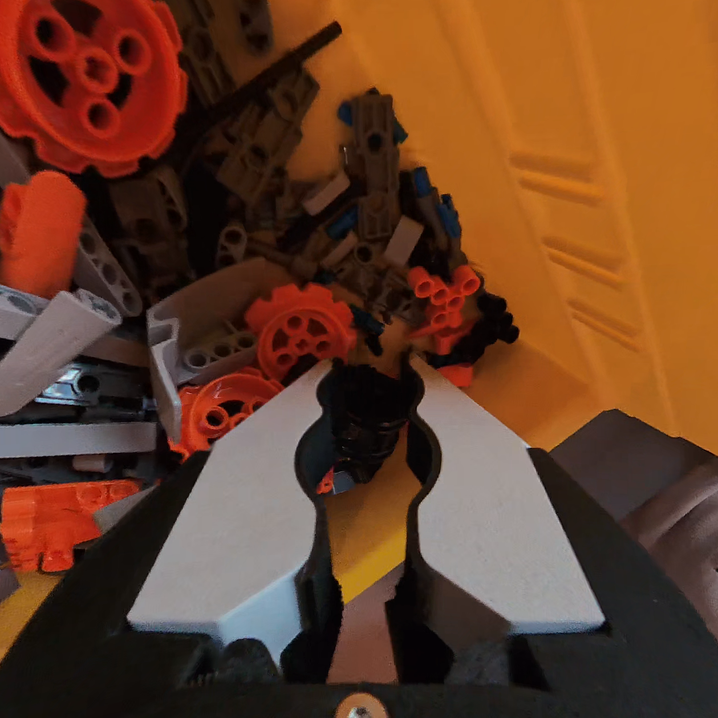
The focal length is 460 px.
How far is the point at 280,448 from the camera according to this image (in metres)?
0.095

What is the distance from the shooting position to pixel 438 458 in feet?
0.298

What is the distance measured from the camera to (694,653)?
5.5cm

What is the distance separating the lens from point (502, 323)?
17.8 centimetres

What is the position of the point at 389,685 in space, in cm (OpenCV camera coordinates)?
(0.4, 3.8, 5.0)

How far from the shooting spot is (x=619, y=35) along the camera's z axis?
6.8 centimetres

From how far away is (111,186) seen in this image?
112 mm

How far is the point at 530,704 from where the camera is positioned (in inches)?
1.85

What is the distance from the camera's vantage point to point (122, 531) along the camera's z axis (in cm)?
7.6

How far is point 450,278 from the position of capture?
0.166m
